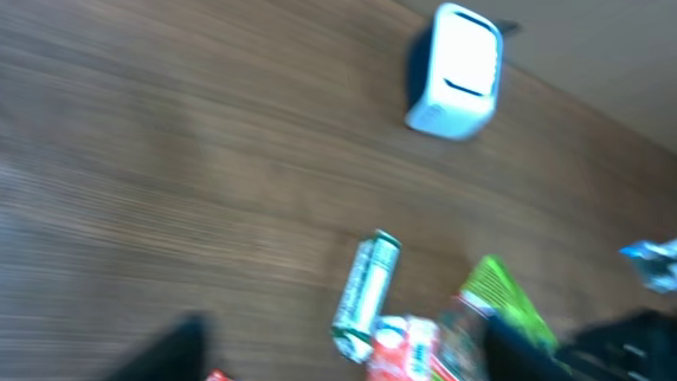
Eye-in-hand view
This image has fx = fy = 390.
front-most of the tube at column 367, row 290, the spot at column 295, row 134:
The tube at column 367, row 290
Euclidean the spot at column 221, row 220–the spot at column 295, row 134:
11.3 cm
the scanner at column 456, row 68 camera depth:
40.9 cm
distance from camera to the spot at column 221, row 220:
32.3 cm
farther item, the spot at column 547, row 199 vs the spot at column 234, row 179:
The spot at column 547, row 199
